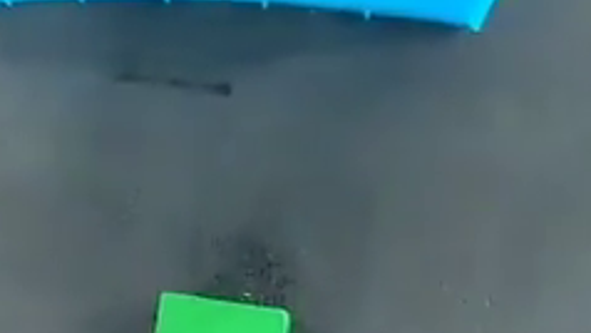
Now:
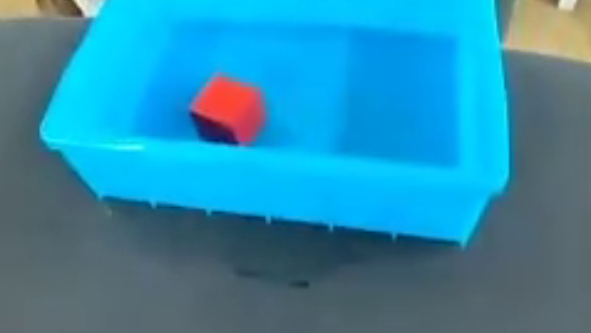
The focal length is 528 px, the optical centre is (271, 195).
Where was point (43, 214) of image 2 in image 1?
out of view
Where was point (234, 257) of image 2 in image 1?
[115, 55]
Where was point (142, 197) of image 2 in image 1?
out of view
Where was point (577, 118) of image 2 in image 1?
out of view
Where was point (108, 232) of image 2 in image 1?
out of view
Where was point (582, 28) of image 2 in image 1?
out of view
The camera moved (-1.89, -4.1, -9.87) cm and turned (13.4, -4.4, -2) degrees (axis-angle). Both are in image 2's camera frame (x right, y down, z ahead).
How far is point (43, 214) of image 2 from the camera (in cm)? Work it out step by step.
In image 1: out of view, so can't triangulate
Depth by eye ≈ 30.8 cm
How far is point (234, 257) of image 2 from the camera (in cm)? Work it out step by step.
In image 1: (115, 55)
Lens distortion: too large to triangulate
Depth by eye ≈ 27.8 cm
